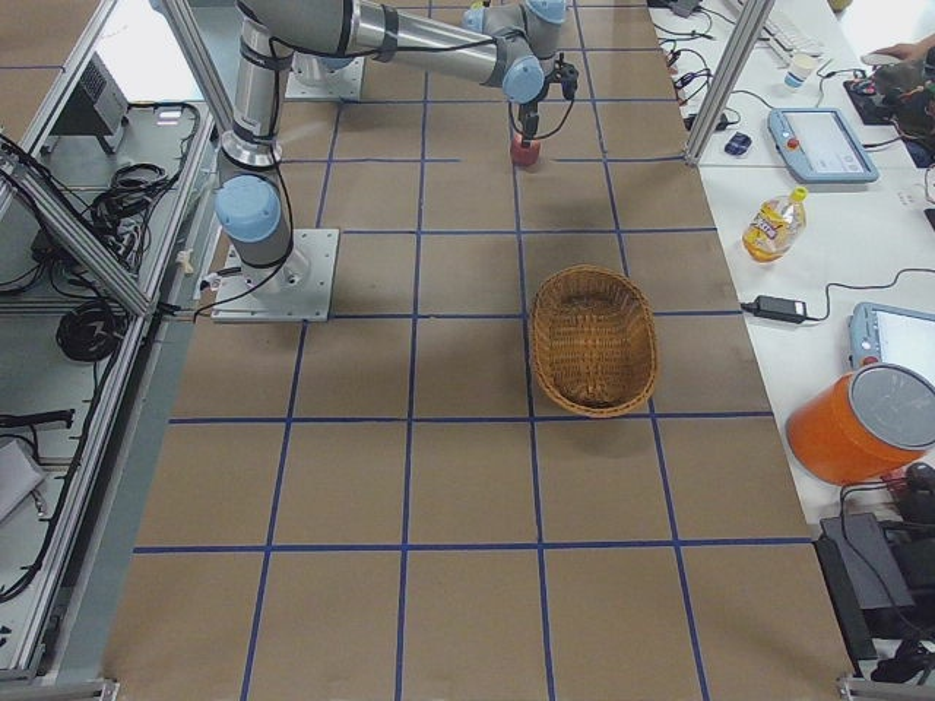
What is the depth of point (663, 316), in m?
1.18
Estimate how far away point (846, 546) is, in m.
0.94
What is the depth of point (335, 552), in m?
0.94
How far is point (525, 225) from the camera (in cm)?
130.7
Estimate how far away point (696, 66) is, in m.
1.73
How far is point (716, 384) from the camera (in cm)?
108.9
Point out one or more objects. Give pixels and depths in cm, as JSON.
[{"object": "black power adapter", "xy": [788, 308], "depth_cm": 125.5}, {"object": "paper cup", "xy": [795, 76], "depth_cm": 164.6}, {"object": "dark checkered pouch", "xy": [738, 143], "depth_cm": 152.0}, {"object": "orange juice bottle", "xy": [776, 227], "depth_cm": 126.0}, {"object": "aluminium frame post", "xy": [750, 28], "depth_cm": 110.0}, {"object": "orange bucket with lid", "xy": [875, 422], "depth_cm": 91.5}]
